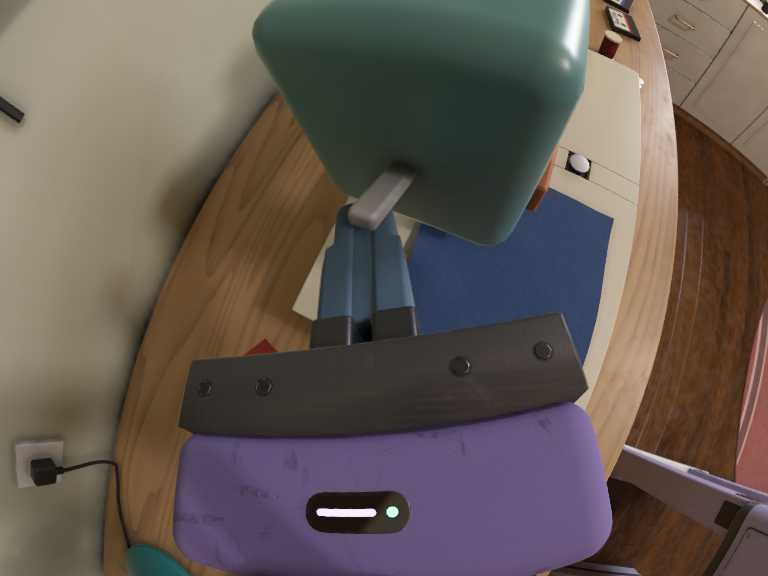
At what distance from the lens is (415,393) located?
0.060 metres

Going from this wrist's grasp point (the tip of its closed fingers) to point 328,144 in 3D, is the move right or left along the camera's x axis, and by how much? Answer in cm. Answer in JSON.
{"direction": "left", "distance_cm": 1.9}

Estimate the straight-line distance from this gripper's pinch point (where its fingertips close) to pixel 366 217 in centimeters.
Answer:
3.2

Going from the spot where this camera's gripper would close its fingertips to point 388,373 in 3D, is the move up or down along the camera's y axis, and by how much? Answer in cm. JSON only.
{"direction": "down", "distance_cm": 3.8}

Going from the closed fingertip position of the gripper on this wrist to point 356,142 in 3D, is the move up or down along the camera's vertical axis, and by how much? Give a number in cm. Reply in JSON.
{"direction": "up", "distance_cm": 3.5}

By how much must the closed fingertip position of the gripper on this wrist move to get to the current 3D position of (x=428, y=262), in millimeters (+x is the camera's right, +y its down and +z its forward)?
(39, 0, 121)

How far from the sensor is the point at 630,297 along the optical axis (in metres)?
0.282

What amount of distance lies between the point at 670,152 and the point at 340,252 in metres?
0.509

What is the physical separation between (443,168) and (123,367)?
500mm

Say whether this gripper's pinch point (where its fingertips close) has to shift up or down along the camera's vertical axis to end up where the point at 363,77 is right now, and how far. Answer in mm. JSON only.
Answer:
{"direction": "up", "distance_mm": 38}

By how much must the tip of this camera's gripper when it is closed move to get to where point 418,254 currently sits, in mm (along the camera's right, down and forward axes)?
(32, -6, 123)

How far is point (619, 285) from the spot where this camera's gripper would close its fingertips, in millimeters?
226

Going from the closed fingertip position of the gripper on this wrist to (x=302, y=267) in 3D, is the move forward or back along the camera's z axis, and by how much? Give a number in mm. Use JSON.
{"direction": "forward", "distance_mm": 217}

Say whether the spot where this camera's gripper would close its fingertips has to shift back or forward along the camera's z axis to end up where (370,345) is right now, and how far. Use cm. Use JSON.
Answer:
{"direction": "back", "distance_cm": 6.0}

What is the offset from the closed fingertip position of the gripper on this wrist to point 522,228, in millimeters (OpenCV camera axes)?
(119, -29, 116)

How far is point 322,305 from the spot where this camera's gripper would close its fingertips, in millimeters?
51

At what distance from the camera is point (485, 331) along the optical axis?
0.216 ft

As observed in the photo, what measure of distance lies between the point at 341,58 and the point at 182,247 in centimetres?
41.2

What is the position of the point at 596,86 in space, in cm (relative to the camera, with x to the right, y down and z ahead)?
(24.9, -23.6, 26.8)

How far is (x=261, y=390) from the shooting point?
0.066m
